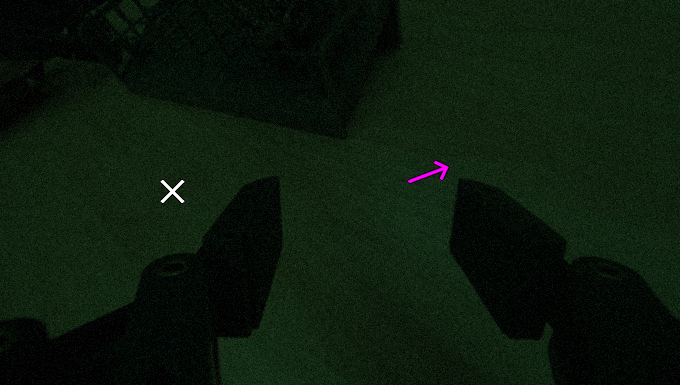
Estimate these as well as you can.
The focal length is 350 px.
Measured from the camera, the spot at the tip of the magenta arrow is eighteen centimetres away.
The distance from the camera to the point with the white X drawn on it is twenty-three centimetres.
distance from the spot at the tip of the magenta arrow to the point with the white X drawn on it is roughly seventeen centimetres
